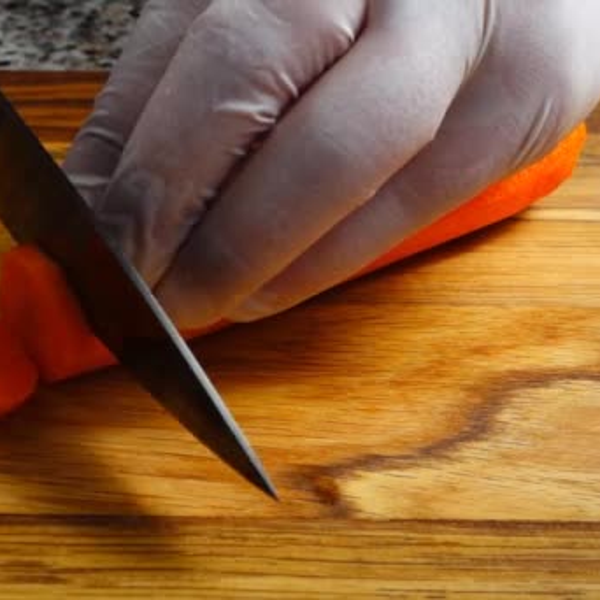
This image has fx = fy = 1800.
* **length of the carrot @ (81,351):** 12.8 centimetres
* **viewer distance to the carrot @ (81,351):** 39.4 centimetres
